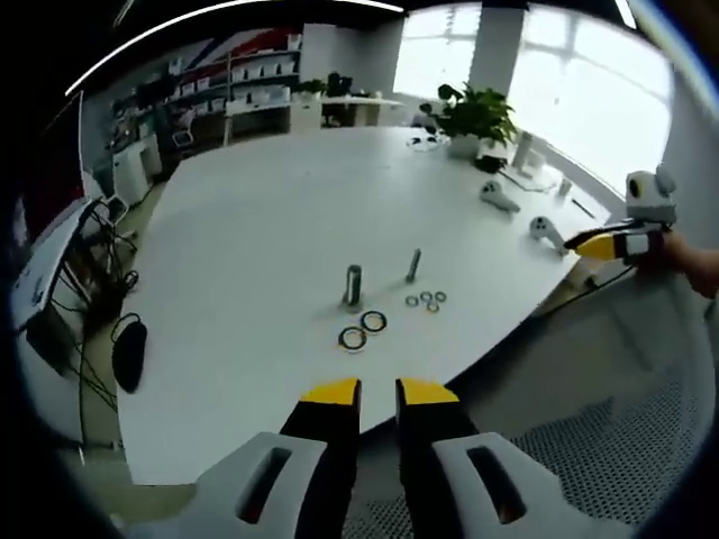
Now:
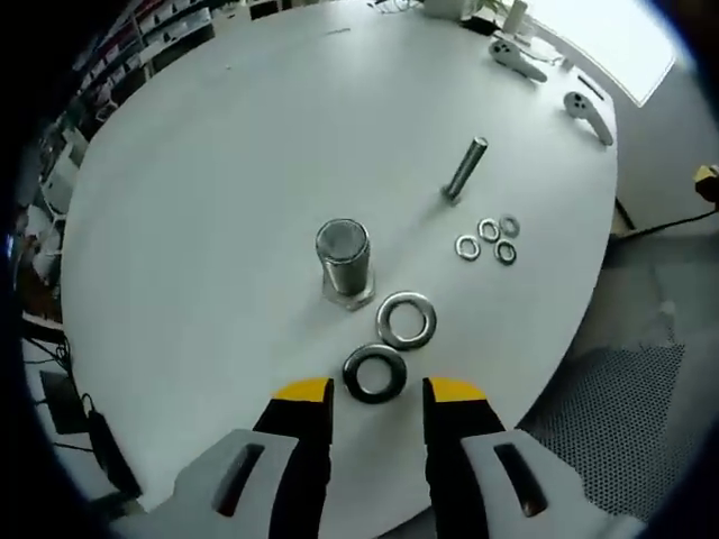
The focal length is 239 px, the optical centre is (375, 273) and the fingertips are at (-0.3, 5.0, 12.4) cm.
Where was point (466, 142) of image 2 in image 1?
[414, 249]
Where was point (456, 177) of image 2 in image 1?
[410, 268]
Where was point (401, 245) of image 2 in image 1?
[378, 294]
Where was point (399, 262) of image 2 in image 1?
[376, 300]
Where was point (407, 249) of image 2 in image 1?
[381, 296]
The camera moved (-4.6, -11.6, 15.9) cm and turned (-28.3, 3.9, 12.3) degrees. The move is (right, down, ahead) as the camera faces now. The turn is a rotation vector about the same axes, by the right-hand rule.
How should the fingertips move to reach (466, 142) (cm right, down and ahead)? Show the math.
Match in image 1: (414, 249)
Lens distortion: too large to triangulate
Depth by eye ≈ 18.9 cm
Right of the camera ≈ 8.7 cm
Down from the camera ≈ -12.5 cm
From the fingertips = (right, down, depth) − fingertips = (8.7, -12.5, 18.9) − (-0.3, 5.0, 12.4) = (9.0, -17.5, 6.5) cm
If I closed now, would that point be between the fingertips? no
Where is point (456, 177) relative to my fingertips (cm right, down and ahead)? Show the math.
Match in image 1: (410, 268)
Lens distortion: too large to triangulate
Depth by eye ≈ 14.3 cm
Right of the camera ≈ 5.4 cm
Down from the camera ≈ -6.4 cm
From the fingertips = (right, down, depth) − fingertips = (5.4, -6.4, 14.3) − (-0.3, 5.0, 12.4) = (5.7, -11.4, 1.9) cm
If I closed now, would that point be between the fingertips? no
